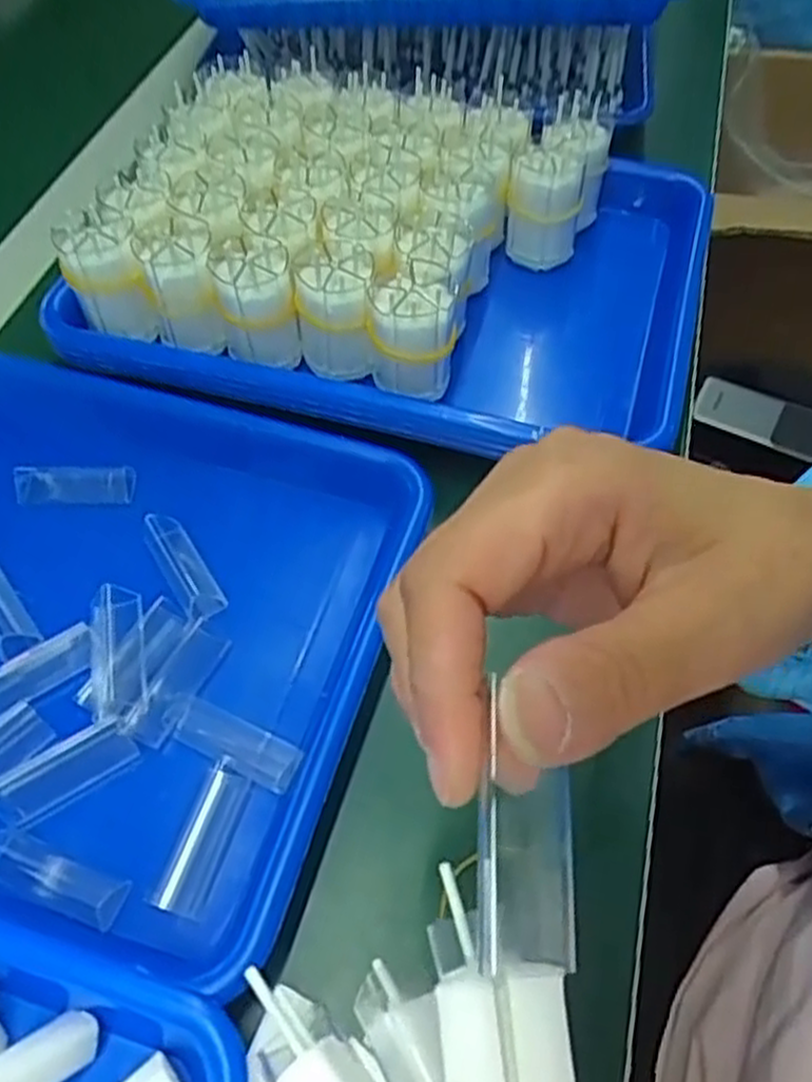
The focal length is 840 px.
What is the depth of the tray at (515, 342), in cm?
46.2
